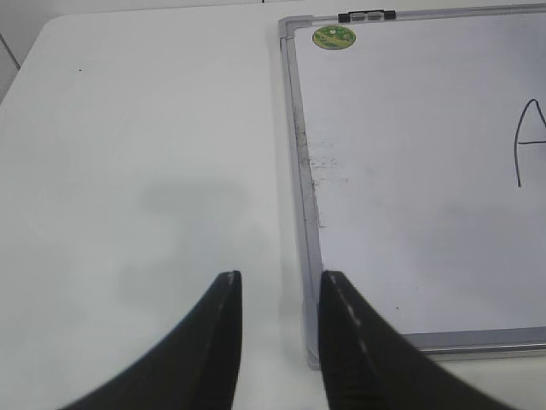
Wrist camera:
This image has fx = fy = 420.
Q1. Forward gap along the approach axis between gripper tips and the short black marker stroke (mm)? Answer in JSON.
A1. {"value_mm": 307}

Q2. teleop check: sideways distance from claw to the short black marker stroke (mm)? Answer in JSON. Positive means right.
A2. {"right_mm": 236}

